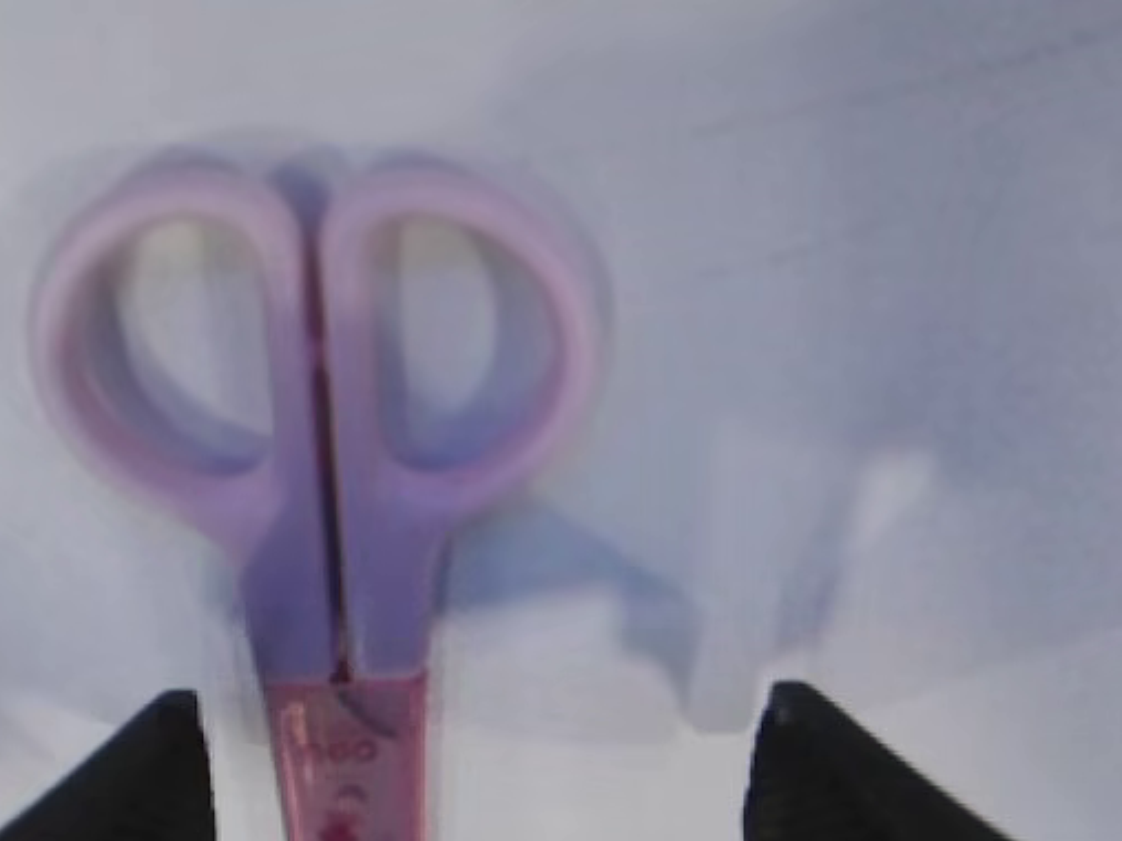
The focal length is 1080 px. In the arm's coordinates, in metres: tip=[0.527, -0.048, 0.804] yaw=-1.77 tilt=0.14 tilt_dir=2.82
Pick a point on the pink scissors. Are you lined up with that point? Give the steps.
Pink scissors: pixel (330, 576)
Where the gripper would land: (474, 671)
Gap right in the image ~ -0.016 m
Gap up in the image ~ 0.017 m
Image right, in the arm's axes = (cos(yaw), sin(yaw)) = (cos(-1.77), sin(-1.77)) = (-0.198, -0.980)
Image up, in the arm's axes = (-sin(yaw), cos(yaw)) = (0.980, -0.198)
Move = gap right * image right + gap up * image up = -0.016 * (-0.198, -0.980) + 0.017 * (0.980, -0.198) = (0.020, 0.012) m
Target = tip + move = (0.527, -0.048) + (0.020, 0.012) = (0.547, -0.036) m
Distance to move = sqrt(0.020**2 + 0.012**2) = 0.023 m
Lined up (within 0.02 m)? 0.023 >= 0.02, so no
